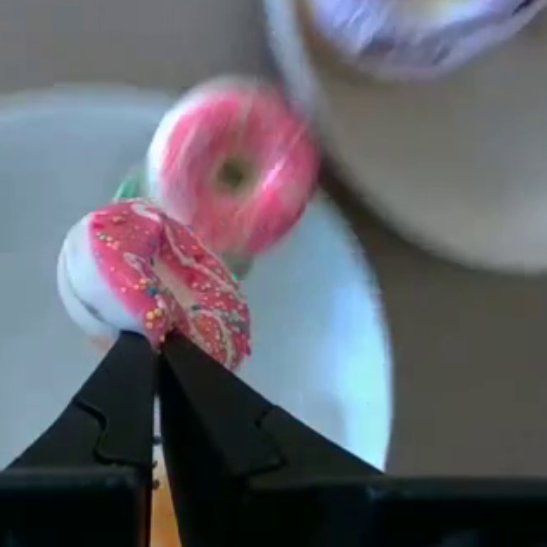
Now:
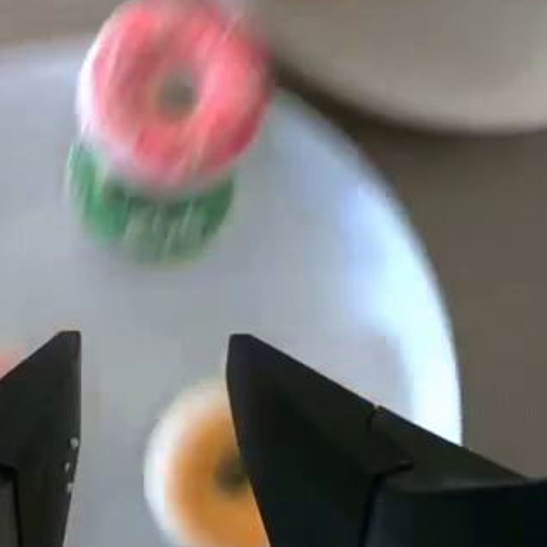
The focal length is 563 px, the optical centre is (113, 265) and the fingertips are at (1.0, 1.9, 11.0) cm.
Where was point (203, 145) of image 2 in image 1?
[250, 230]
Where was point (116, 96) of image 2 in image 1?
[185, 171]
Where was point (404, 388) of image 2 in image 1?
[346, 440]
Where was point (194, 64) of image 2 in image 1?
[258, 157]
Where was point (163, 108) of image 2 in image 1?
[219, 186]
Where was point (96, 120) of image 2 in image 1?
[163, 186]
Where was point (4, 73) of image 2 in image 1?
[75, 108]
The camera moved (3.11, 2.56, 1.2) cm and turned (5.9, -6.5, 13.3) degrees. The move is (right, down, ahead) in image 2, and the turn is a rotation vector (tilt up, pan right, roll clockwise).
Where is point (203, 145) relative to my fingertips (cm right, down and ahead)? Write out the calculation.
In image 1: (250, 230)
Lens distortion: small
With the camera's turn undone = (250, 230) rotated by (-5.9, 6.5, -13.3) degrees = (313, 248)
Shift in x = 313 - 203 = 110 px
Pixels from centre = 313 - 113 = 200 px
Depth = (focal length * move right - pixels from centre * move ahead) / shift = (563 * 3.11 - 200 * 1.2) / 110 = (1750.93 - 240) / 110 = 1510.93 / 110 = 13.7 cm
Right of the camera = (x - centre x) * depth / focal length = (203 - 113) * 13.7 / 563 = 2.2 cm
Down from the camera = (y - centre y) * depth / focal length = (145 - 265) * 13.7 / 563 = -2.9 cm
From the fingertips = (right, down, depth) - fingertips = (2.2, -2.9, 13.7) - (1.0, 1.9, 11.0) = (1.2, -4.8, 2.7) cm
Between the fingers? no
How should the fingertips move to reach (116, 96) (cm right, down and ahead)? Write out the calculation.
In image 1: (185, 171)
Lens distortion: small
With the camera's turn undone = (185, 171) rotated by (-5.9, 6.5, -13.3) degrees = (232, 207)
Shift in x = 232 - 116 = 116 px
Pixels from centre = 232 - 113 = 119 px
Depth = (focal length * move right - pixels from centre * move ahead) / shift = (563 * 3.11 - 119 * 1.2) / 116 = (1750.93 - 142.8) / 116 = 1608.13 / 116 = 13.9 cm
Right of the camera = (x - centre x) * depth / focal length = (116 - 113) * 13.9 / 563 = 0.1 cm
Down from the camera = (y - centre y) * depth / focal length = (96 - 265) * 13.9 / 563 = -4.2 cm
From the fingertips = (right, down, depth) - fingertips = (0.1, -4.2, 13.9) - (1.0, 1.9, 11.0) = (-0.9, -6.1, 2.9) cm
Between the fingers? no
